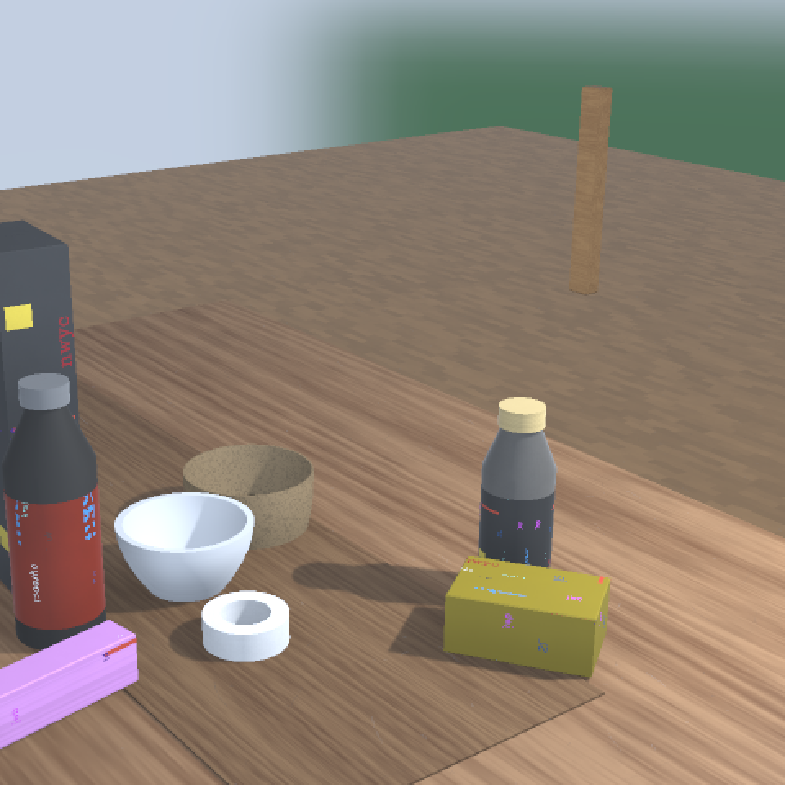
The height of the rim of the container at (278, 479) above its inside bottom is 4.0cm.
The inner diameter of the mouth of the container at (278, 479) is 9.3cm.
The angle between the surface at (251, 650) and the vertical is 0°.
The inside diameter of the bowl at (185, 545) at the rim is 8.3cm.
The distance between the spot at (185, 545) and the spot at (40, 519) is 15.9cm.
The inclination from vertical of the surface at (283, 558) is 90°.
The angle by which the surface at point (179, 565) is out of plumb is 13°.
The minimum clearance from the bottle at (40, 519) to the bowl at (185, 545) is 2.1cm.
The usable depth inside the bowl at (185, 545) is 4.4cm.
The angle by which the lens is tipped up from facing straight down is 70°.
